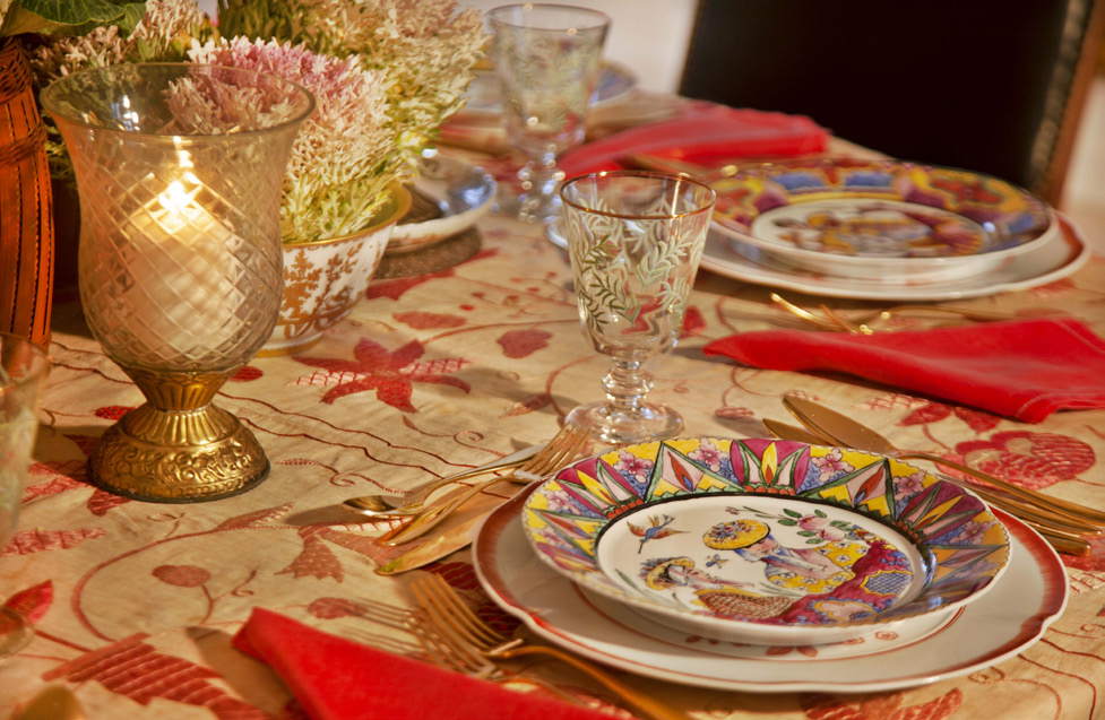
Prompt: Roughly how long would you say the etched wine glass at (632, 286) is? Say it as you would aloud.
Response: fifteen centimetres

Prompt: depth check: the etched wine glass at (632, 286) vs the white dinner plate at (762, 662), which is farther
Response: the etched wine glass

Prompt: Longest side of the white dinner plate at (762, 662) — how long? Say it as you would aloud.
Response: twenty-five centimetres

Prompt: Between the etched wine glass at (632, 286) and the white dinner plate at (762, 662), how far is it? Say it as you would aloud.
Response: twenty-eight centimetres

